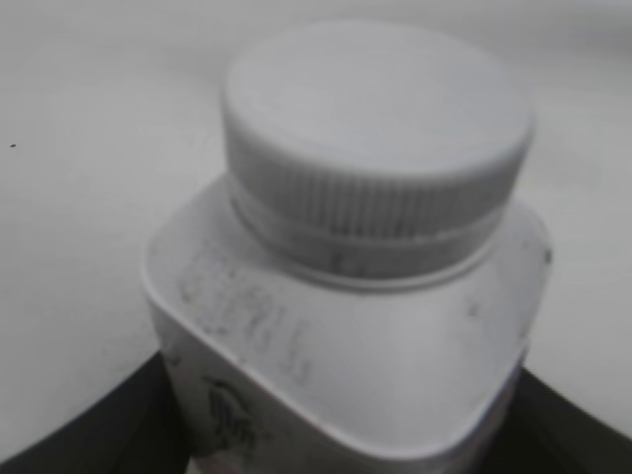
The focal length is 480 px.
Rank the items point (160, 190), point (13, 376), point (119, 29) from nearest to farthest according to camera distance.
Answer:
point (13, 376) → point (160, 190) → point (119, 29)

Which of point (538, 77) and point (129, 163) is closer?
point (129, 163)

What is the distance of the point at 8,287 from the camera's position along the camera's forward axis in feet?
0.521

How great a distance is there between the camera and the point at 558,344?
0.177m

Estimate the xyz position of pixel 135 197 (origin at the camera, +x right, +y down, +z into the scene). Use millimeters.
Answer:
(-74, -10, 196)

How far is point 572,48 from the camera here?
359 mm

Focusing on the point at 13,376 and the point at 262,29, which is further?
the point at 262,29

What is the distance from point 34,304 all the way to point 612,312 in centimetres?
20.9

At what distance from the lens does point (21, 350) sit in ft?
0.473

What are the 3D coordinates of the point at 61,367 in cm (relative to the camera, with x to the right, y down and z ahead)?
(-7.5, 4.2, 14.3)

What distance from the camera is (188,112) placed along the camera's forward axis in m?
0.240

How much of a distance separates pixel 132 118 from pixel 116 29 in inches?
3.37

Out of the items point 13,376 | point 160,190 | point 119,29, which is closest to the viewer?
point 13,376

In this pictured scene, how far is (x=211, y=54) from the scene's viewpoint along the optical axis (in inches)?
10.93

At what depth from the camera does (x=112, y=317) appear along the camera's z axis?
0.518 ft

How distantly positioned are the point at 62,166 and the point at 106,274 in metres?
0.061

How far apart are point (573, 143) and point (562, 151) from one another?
1.2 cm

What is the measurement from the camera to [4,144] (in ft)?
0.672

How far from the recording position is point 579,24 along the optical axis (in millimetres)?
394

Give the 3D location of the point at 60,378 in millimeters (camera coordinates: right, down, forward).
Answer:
(-74, 45, 141)

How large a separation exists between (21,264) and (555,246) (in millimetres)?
208

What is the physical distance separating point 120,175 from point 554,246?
0.613 ft

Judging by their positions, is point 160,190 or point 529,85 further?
point 529,85
